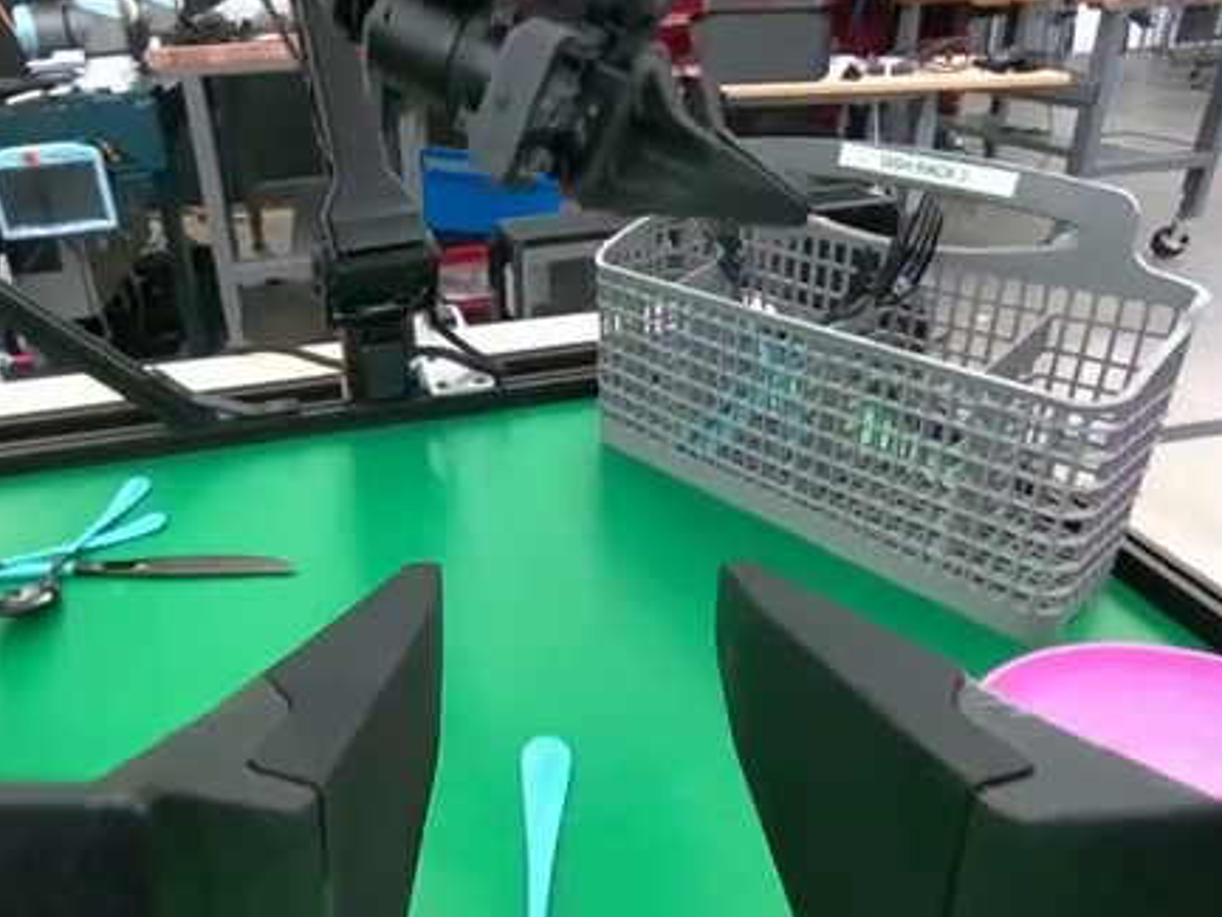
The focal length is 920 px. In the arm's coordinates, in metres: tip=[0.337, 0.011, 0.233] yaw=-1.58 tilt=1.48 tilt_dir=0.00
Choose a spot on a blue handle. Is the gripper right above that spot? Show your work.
Blue handle: pixel (543, 828)
Where the gripper would land: below the picture
Error right in the picture ≈ -0.017 m
Error up in the picture ≈ 0.168 m
Picture right, in the arm's axes = (cos(yaw), sin(yaw)) = (cos(-1.58), sin(-1.58)) = (-0.009, -1.000)
Picture up, in the arm's axes = (-sin(yaw), cos(yaw)) = (1.000, -0.009)
Move = error right * picture right + error up * picture up = -0.017 * (-0.009, -1.000) + 0.168 * (1.000, -0.009) = (0.168, 0.015) m
Goal = tip + move = (0.337, 0.011) + (0.168, 0.015) = (0.505, 0.026) m
Length of the move = sqrt(0.168^2 + 0.015^2) = 0.169 m
Lined up (within 0.02 m)? 0.169 >= 0.02, so no
